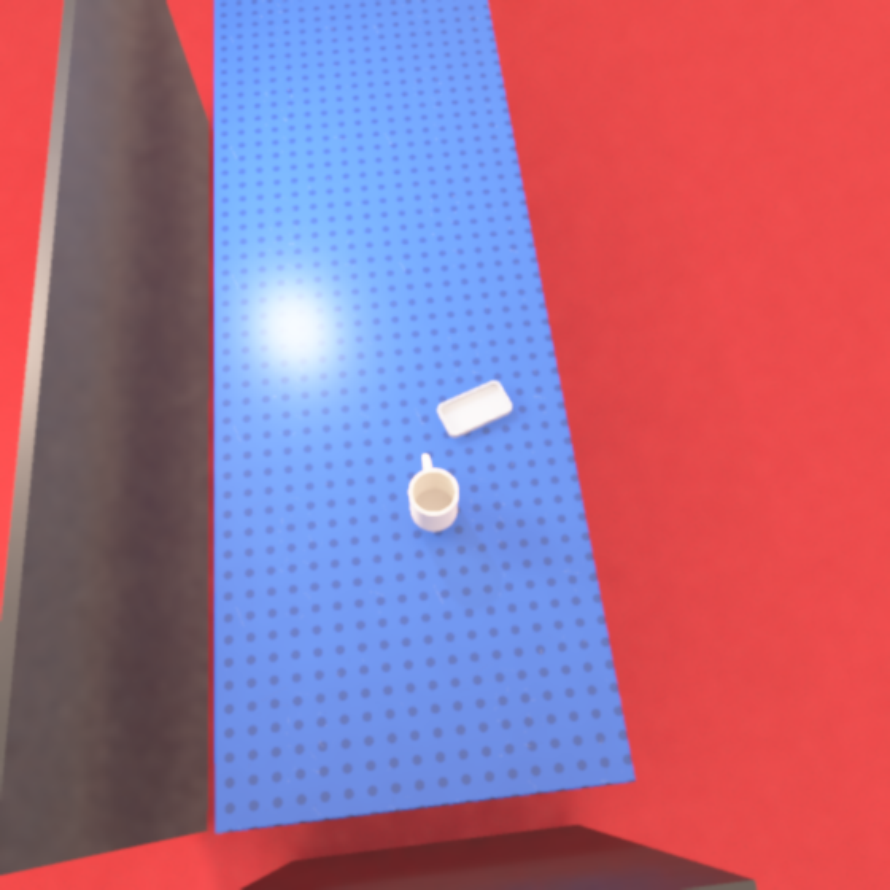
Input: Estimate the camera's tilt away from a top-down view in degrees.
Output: 23
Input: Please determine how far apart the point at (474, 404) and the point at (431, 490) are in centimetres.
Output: 16.3
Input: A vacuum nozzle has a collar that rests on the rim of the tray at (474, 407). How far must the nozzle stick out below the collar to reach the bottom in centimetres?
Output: 1.2
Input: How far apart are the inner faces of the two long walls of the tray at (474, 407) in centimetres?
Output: 5.3
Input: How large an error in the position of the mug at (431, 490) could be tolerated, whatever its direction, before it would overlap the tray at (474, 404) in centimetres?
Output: 6.9
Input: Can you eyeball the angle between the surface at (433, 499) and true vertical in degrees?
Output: 89
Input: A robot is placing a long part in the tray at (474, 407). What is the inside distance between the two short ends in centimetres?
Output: 10.5
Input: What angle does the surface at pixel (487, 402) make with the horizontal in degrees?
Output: 0
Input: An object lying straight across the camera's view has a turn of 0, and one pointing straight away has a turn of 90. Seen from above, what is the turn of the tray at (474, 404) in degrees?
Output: 26
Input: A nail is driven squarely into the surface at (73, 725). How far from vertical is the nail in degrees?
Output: 90
